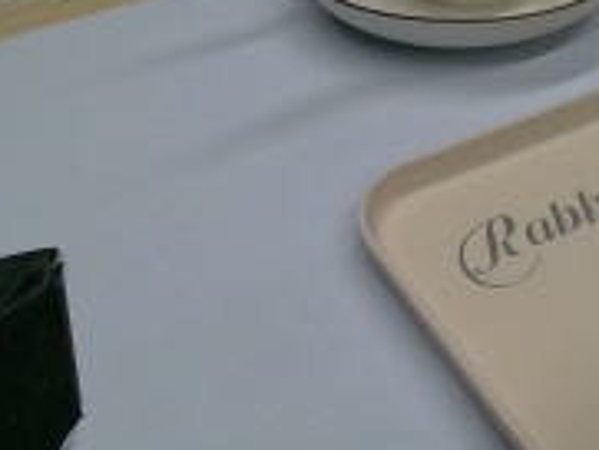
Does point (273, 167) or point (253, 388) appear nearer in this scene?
point (253, 388)

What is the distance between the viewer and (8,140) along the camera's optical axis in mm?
355

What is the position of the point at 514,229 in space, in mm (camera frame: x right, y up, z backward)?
(83, -2, -272)

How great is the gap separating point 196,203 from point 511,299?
136mm

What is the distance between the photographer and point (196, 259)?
0.929 feet

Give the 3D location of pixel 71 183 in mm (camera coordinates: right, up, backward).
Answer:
(-98, 18, -327)

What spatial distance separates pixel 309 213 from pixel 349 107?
0.073 meters

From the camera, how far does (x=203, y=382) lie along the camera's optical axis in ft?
0.793

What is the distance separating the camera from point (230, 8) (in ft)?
1.394

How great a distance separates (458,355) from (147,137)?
0.622ft

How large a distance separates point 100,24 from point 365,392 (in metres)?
0.290

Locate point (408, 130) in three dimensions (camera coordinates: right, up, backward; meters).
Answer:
(0.050, 0.042, -0.325)

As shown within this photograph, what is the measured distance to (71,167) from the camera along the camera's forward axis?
0.334 m

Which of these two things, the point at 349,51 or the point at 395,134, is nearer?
the point at 395,134

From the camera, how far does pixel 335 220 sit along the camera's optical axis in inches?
11.42

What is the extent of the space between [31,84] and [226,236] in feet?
0.539

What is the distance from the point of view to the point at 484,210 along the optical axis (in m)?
0.282

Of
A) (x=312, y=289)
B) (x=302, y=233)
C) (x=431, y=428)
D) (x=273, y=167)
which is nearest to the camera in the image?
(x=431, y=428)

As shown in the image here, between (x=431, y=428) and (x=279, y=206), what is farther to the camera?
(x=279, y=206)

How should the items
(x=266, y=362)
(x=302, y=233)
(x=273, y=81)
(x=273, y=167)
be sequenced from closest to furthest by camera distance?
(x=266, y=362)
(x=302, y=233)
(x=273, y=167)
(x=273, y=81)

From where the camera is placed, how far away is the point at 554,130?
306 mm

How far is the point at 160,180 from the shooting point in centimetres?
32.1

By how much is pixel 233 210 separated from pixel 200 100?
8.3 centimetres
